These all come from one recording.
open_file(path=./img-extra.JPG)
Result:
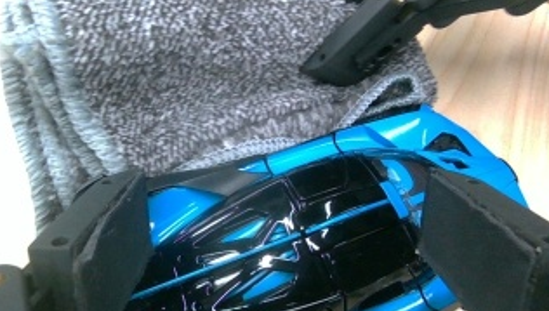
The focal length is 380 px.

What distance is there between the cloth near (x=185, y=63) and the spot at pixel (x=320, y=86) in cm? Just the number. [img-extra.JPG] 5.2
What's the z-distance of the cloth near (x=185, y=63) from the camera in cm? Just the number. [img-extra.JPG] 12.3
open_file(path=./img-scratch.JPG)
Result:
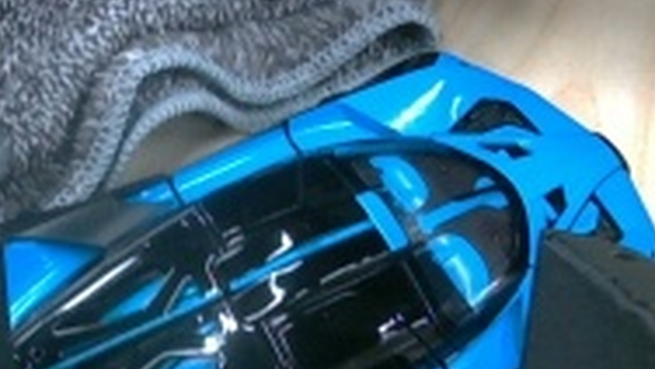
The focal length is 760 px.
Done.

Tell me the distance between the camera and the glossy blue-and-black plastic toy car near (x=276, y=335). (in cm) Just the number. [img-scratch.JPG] 11.8
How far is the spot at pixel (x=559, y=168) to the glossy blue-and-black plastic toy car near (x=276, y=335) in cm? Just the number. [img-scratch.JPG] 6.4
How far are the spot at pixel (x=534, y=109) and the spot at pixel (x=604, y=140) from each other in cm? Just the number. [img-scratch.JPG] 1.4
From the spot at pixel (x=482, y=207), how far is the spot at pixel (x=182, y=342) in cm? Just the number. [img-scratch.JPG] 5.9
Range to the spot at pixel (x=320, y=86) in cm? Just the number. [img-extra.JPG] 14.6
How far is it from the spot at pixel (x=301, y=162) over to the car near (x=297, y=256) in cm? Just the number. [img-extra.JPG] 3.1
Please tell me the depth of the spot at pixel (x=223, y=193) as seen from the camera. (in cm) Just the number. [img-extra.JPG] 11.1
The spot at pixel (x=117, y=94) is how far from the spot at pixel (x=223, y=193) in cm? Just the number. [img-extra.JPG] 4.7
